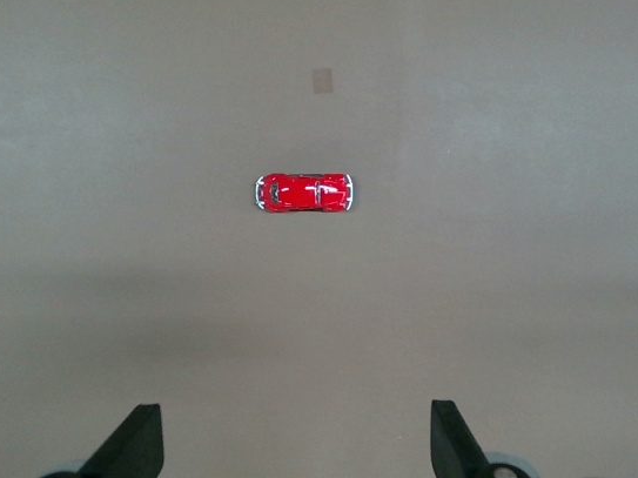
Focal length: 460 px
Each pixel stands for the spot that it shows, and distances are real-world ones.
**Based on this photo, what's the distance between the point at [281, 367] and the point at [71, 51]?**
Close to 0.466 m.

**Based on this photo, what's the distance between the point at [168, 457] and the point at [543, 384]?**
Close to 0.514 m.

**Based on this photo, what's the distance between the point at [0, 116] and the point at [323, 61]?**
Close to 0.396 m.

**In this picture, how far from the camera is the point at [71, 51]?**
I'd estimate 0.545 m.

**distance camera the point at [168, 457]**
Its depth is about 0.611 m.

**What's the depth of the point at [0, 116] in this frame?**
It's roughly 0.553 m from the lens.

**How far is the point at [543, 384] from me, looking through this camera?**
Around 0.605 m.

